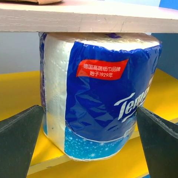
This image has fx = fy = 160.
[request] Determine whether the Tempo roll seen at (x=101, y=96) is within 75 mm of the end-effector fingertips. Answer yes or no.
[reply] yes
